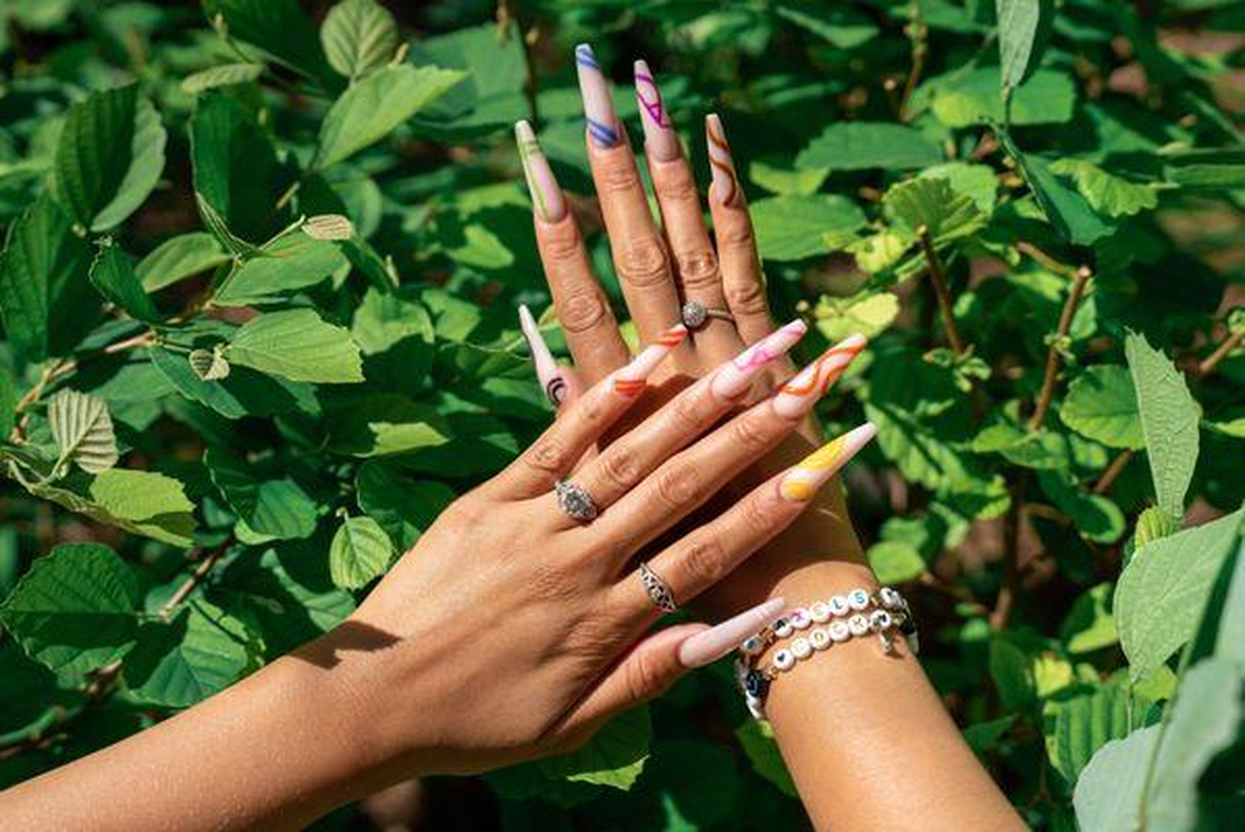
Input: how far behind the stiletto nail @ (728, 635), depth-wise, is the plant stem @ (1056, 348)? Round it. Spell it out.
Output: four inches
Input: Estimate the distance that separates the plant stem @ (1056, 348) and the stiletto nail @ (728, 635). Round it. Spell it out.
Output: seven inches
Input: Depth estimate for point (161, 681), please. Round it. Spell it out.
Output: twenty-six inches
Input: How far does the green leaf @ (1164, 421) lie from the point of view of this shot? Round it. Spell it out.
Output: twenty-five inches
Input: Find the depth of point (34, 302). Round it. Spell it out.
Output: twenty-seven inches
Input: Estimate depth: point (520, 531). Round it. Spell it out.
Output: twenty-six inches
